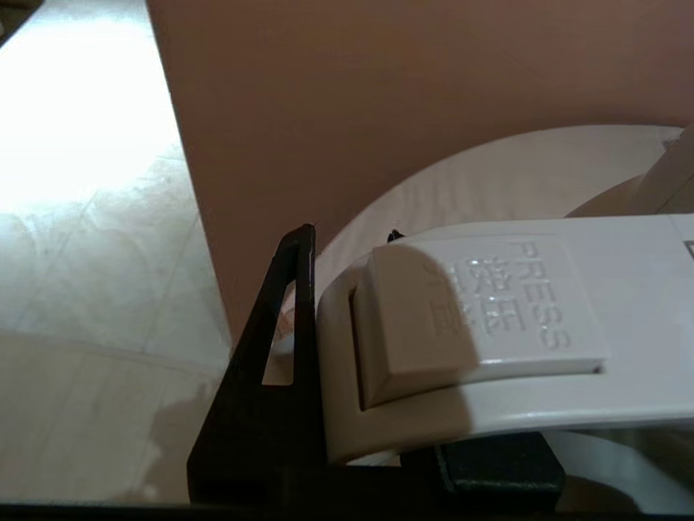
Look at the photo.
Tell me how far into the scene the spot at [547, 106] sits, measured from the camera. [centimeters] Answer in a sentence. Answer: Along the camera's viewing axis, the spot at [547, 106] is 40.5 centimetres out.
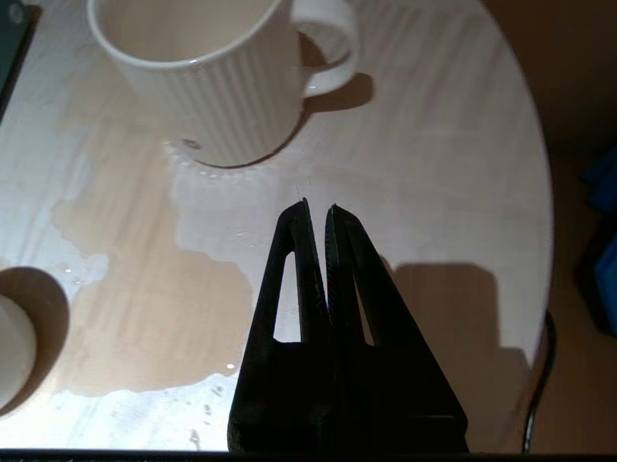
Tell me how far into the scene the spot at [174, 167] sits, measured from the camera. [centimeters] Answer in a sentence. Answer: Along the camera's viewing axis, the spot at [174, 167] is 26.5 centimetres out.
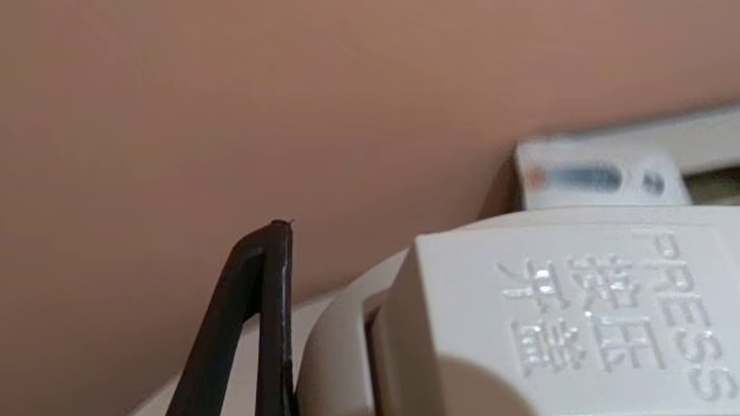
Tell me how far into the scene the spot at [205, 7] sits, measured from the camera. [centimeters] Answer in a sentence. Answer: Along the camera's viewing axis, the spot at [205, 7] is 35.9 centimetres out.
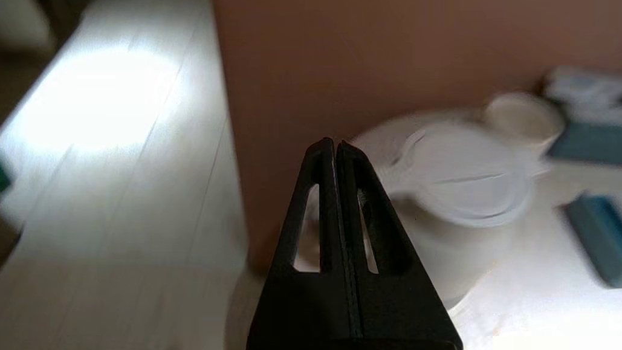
Tell me how far into the scene the spot at [150, 237] sits, measured from the camera. [centimeters] Answer in a sentence. Answer: Along the camera's viewing axis, the spot at [150, 237] is 138.8 centimetres out.
